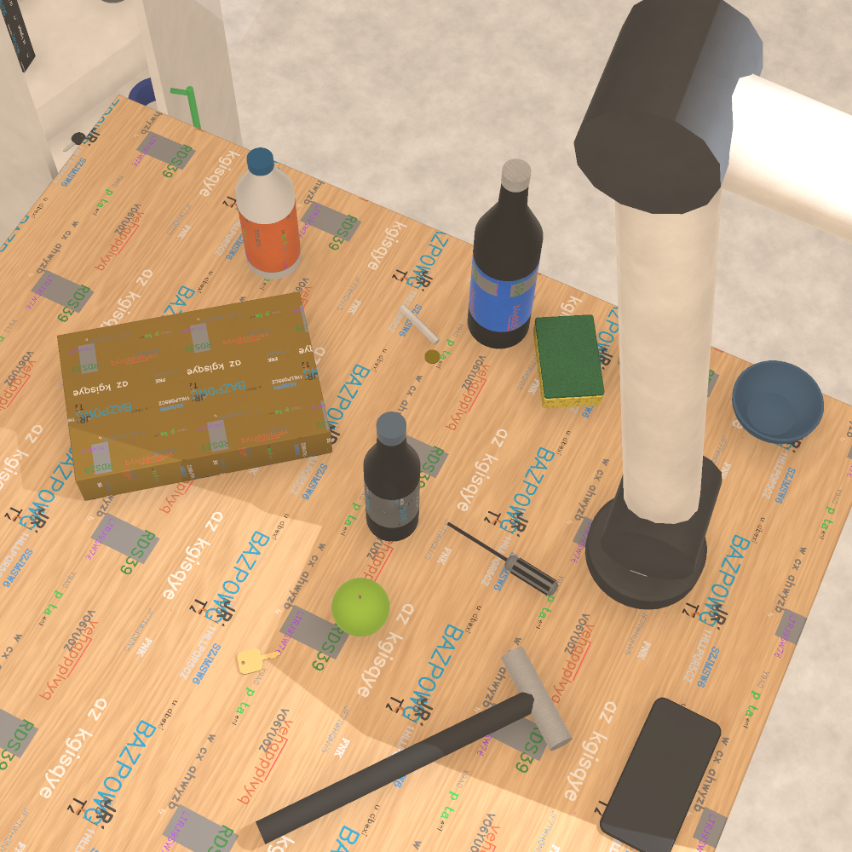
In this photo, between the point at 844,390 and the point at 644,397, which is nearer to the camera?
the point at 644,397

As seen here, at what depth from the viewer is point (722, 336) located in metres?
2.74

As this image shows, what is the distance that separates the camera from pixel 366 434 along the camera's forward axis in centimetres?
164.8

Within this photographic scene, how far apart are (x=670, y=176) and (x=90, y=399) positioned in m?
0.87

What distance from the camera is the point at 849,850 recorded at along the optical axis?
2304 mm

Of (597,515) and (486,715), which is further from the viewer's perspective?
(597,515)

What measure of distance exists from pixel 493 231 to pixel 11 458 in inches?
24.16

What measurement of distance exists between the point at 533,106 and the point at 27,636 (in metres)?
1.84

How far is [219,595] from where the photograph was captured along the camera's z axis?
5.102ft

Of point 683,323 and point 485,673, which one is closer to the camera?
point 683,323

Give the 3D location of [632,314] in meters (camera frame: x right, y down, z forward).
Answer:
(0.164, -0.088, 1.120)

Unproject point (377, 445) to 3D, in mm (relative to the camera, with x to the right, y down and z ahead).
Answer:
(-49, 19, 1422)

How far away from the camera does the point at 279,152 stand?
292.6cm

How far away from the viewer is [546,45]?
306.8 cm

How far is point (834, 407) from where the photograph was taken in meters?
1.68

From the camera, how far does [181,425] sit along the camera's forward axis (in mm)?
1587

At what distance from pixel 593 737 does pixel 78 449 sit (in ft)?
2.12
